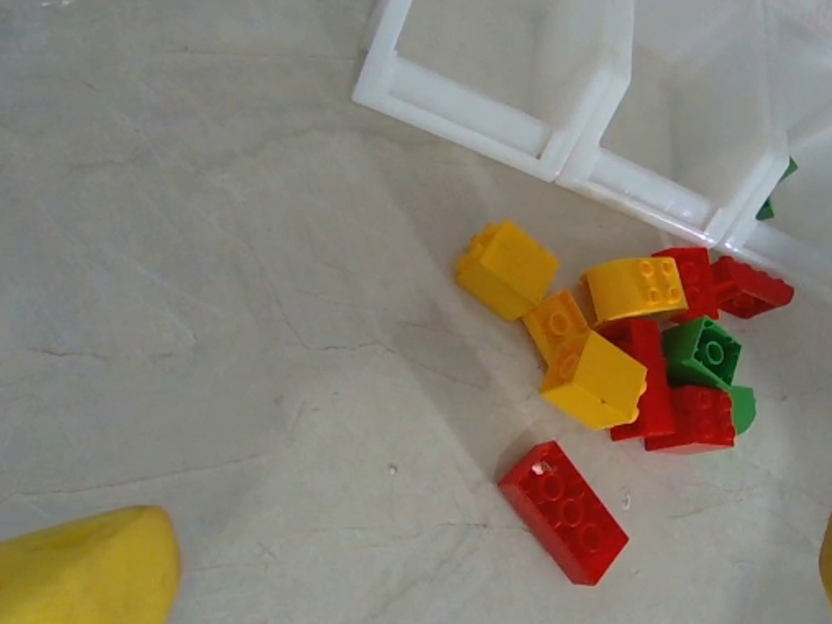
Supposing the image were spun a quarter turn twice, would the yellow brick seen at (507, 270) lie to the right or left of the green brick seen at (701, 352)?
Answer: Right.
Which of the yellow brick seen at (507, 270) or the green brick seen at (701, 352) does not have the other one to its right, from the camera's view?
Answer: The green brick.
